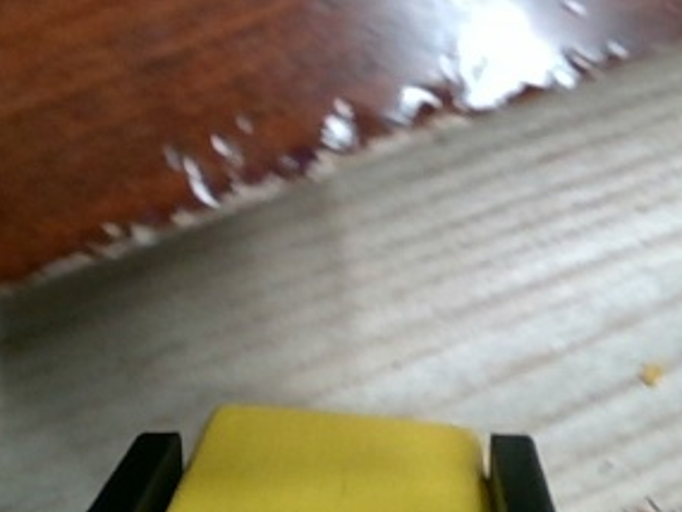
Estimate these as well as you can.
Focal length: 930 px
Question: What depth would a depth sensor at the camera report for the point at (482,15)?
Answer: 11.7 cm

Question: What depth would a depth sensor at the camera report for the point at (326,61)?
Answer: 11.6 cm

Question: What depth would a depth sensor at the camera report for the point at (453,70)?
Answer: 11.7 cm

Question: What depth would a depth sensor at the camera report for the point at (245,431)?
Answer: 15.9 cm

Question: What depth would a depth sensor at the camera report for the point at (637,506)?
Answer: 21.2 cm

